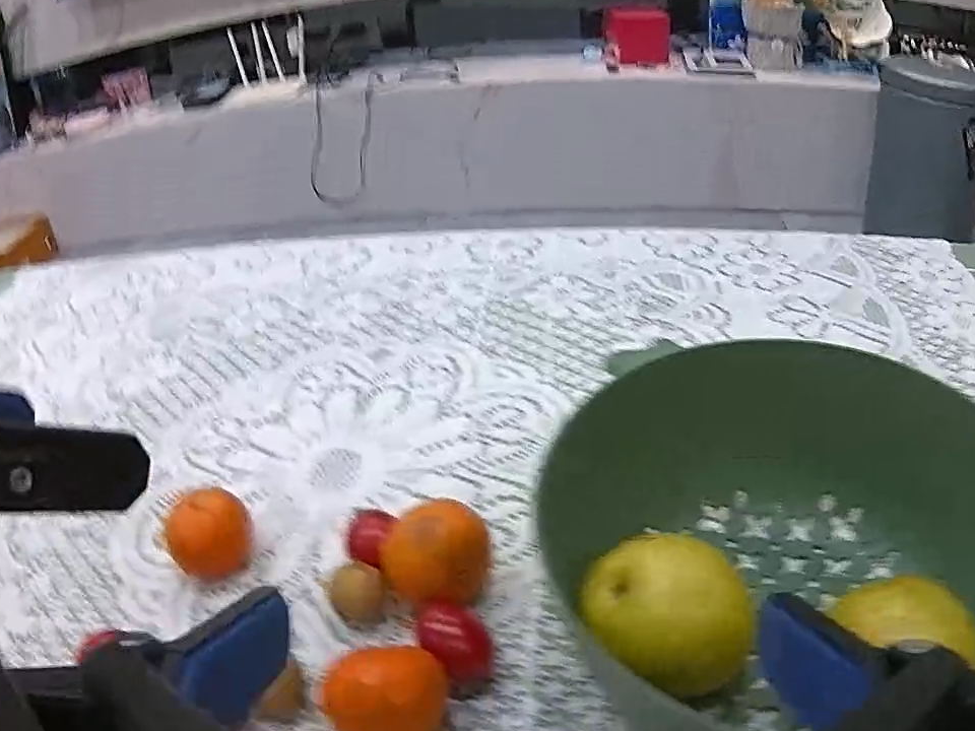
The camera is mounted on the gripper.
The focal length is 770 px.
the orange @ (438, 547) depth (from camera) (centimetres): 29.6
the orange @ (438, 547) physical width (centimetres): 4.4
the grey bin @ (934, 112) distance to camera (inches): 47.9
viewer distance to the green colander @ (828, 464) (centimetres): 33.5
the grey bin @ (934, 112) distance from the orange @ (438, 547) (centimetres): 138.2
